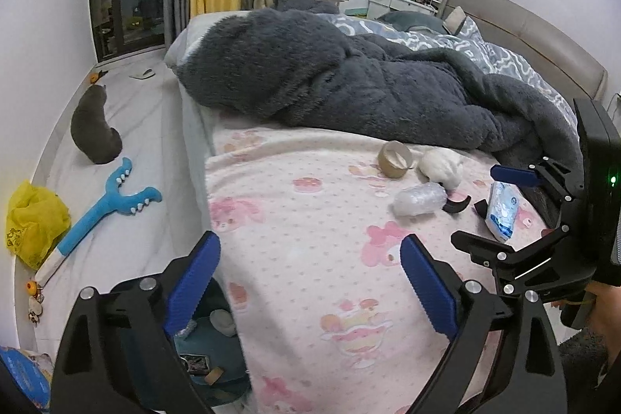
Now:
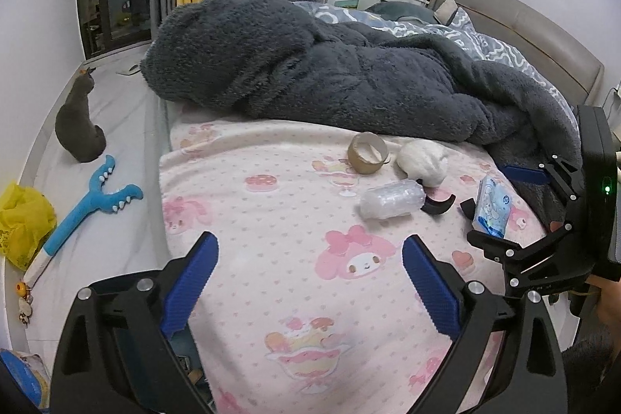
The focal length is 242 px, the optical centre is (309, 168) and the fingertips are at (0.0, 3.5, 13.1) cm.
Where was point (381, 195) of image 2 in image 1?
[413, 195]
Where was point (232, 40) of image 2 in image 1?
[278, 54]
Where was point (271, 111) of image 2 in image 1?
[309, 120]
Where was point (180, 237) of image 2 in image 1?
[232, 234]
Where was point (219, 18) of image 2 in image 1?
[266, 33]
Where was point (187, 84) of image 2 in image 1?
[233, 92]
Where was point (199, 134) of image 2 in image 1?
[243, 139]
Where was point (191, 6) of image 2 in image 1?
[238, 18]
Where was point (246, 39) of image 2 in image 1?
[290, 54]
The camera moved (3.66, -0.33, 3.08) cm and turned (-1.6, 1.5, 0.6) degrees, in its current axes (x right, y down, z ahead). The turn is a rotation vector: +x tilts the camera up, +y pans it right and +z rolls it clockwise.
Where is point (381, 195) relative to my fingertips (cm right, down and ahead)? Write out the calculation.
Same point in image 1: (413, 195)
Lens distortion: too large to triangulate
Estimated depth ≈ 19.8 cm
Right of the camera ≈ 6.2 cm
Down from the camera ≈ 2.2 cm
From the fingertips = (right, down, depth) - fingertips = (6.2, 2.2, 19.8) - (0.0, 3.5, 13.1) = (6.2, -1.3, 6.7) cm
Between the fingers? no
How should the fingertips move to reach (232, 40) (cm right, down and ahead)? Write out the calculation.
Same point in image 1: (278, 54)
Lens distortion: too large to triangulate
Estimated depth ≈ 21.7 cm
Right of the camera ≈ -8.0 cm
Down from the camera ≈ -13.4 cm
From the fingertips = (right, down, depth) - fingertips = (-8.0, -13.4, 21.7) - (0.0, 3.5, 13.1) = (-8.0, -16.9, 8.6) cm
Between the fingers? no
